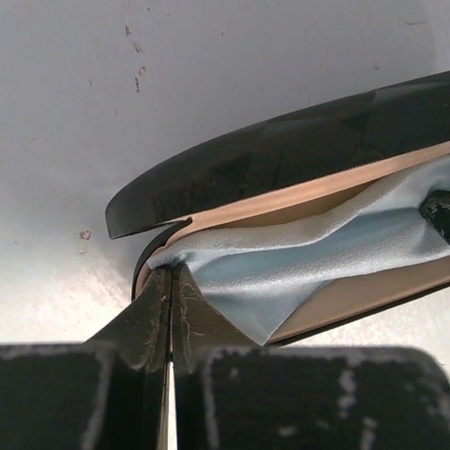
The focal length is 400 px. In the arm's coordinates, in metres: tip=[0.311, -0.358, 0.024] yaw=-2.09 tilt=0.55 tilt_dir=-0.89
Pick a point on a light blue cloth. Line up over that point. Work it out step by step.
Light blue cloth: pixel (261, 267)
Going straight down, the gripper lands at: (165, 259)
Offset right in the picture ≈ 0.035 m
Offset up in the picture ≈ -0.001 m
Picture right, in the arm's axes = (cos(yaw), sin(yaw)) = (cos(-2.09), sin(-2.09)) = (-0.496, -0.868)
Picture up, in the arm's axes = (-sin(yaw), cos(yaw)) = (0.868, -0.496)
Move = offset right * picture right + offset up * picture up = 0.035 * (-0.496, -0.868) + (-0.001) * (0.868, -0.496) = (-0.018, -0.030) m
New position = tip + move = (0.311, -0.358) + (-0.018, -0.030) = (0.293, -0.388) m
Distance to move = sqrt((-0.018)^2 + (-0.030)^2) = 0.035 m
Lined up before the move (within 0.02 m)? 0.035 >= 0.02, so no
